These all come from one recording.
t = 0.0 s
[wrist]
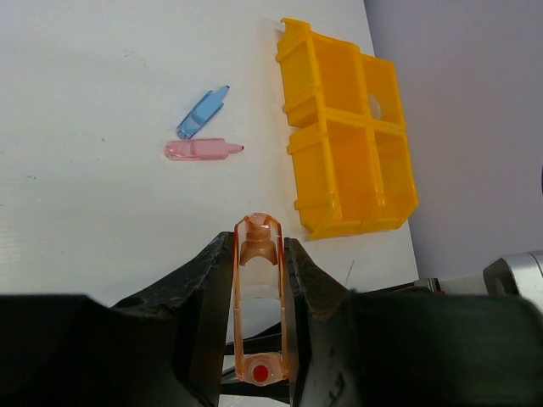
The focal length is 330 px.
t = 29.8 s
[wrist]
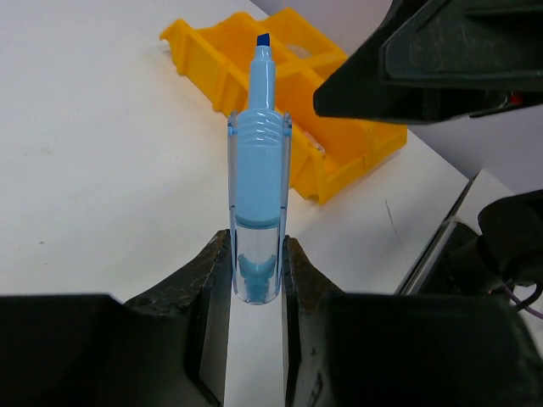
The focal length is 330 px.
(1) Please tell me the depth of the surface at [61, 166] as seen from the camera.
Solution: Close to 14.0 inches.
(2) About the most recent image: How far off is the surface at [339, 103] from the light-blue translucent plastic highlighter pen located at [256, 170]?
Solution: Roughly 2.5 inches in a straight line.
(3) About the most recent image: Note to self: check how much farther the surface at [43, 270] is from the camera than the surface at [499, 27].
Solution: My estimate is 7.0 inches.
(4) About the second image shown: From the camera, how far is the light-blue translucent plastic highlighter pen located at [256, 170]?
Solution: Estimated at 5.3 inches.
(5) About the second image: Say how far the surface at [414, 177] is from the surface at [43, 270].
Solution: roughly 20.8 inches
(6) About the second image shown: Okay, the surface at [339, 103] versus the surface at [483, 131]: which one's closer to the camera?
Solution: The surface at [339, 103] is closest.
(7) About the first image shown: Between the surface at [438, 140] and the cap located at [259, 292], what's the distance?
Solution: Around 27.3 inches.
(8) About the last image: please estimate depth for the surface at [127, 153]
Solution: Roughly 15.5 inches.
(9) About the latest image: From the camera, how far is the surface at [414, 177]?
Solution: Roughly 22.1 inches.
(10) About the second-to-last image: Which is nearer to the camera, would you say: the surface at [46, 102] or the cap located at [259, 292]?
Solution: That's the cap located at [259, 292].
